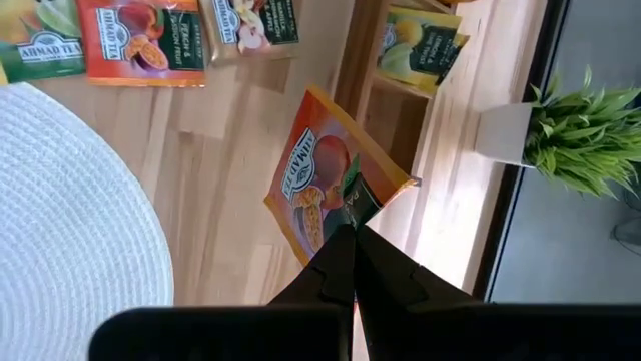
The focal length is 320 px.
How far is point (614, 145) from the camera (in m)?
0.282
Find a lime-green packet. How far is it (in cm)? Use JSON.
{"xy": [41, 48], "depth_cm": 20.2}
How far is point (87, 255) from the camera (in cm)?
23.5
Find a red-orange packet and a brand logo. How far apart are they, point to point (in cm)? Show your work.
Red-orange packet: at (141, 33), depth: about 22.5 cm
Brand logo: at (301, 168), depth: about 13.6 cm
Offset across the image: about 15.5 cm
Depth offset = 22.5 - 13.6 = 8.9 cm
Straight-line distance = sqrt(offset across the image^2 + depth offset^2) = sqrt(15.5^2 + 8.9^2) = 17.9 cm
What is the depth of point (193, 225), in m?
0.268
